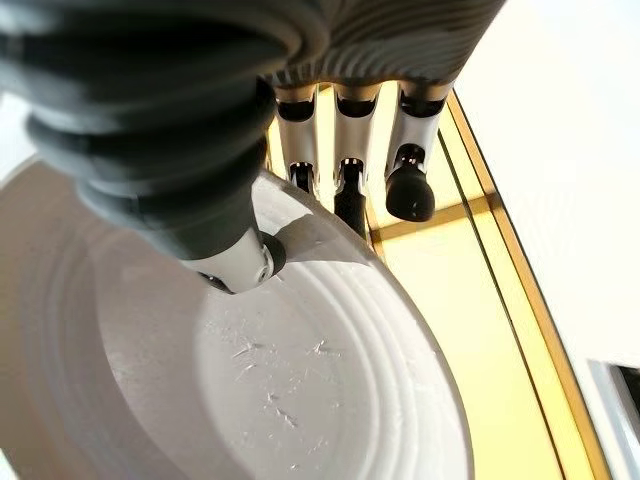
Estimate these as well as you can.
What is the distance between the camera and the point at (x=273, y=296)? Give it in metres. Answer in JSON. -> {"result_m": 0.142}
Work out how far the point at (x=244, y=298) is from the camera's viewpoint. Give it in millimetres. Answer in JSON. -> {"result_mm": 148}
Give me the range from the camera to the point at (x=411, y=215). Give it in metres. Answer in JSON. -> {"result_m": 0.130}
